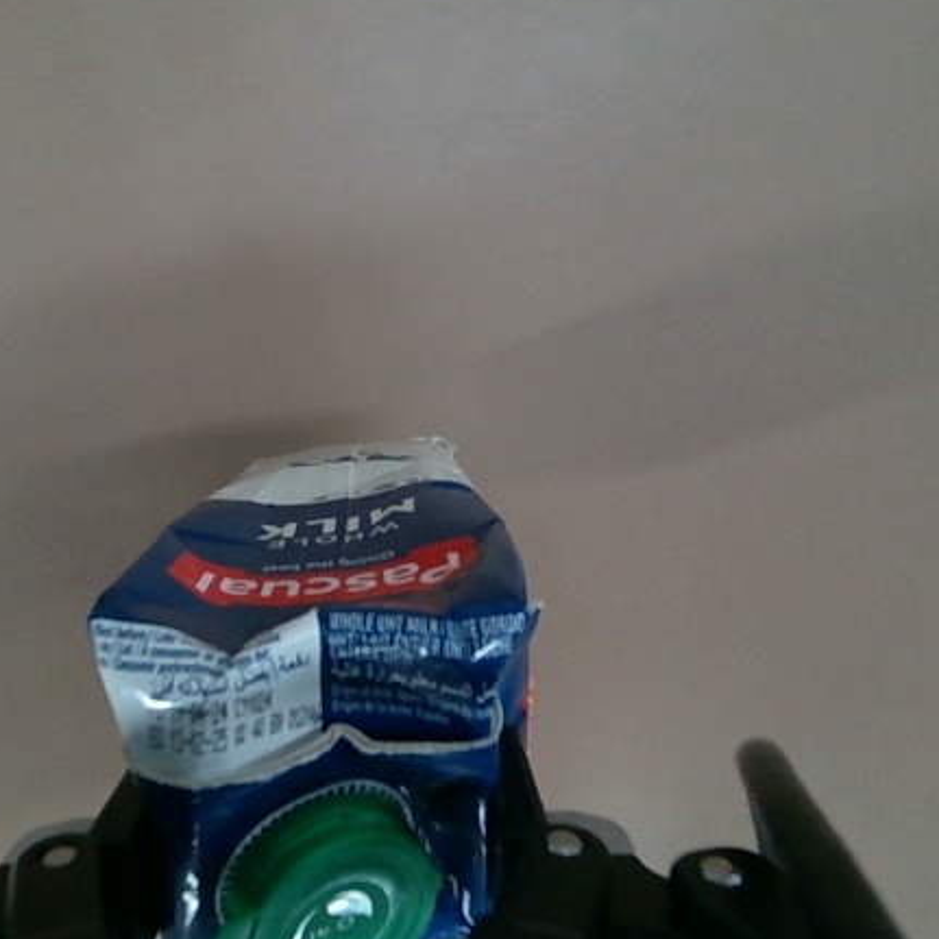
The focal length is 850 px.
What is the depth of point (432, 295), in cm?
42.5
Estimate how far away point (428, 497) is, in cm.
20.2
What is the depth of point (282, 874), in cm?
12.3
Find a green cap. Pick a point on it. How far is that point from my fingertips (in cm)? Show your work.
Where the fingertips would meet: at (333, 765), depth: about 16.4 cm
Green cap: at (327, 896), depth: about 12.4 cm
Forward = object depth - fingertip depth = 12.4 - 16.4 = -4.0 cm
Right of the fingertips: about 0.2 cm
Down from the fingertips: about 0.5 cm
Distance = sqrt(forward^2 + right^2 + down^2) = sqrt((-4.0)^2 + 0.2^2 + 0.5^2) = 4.0 cm
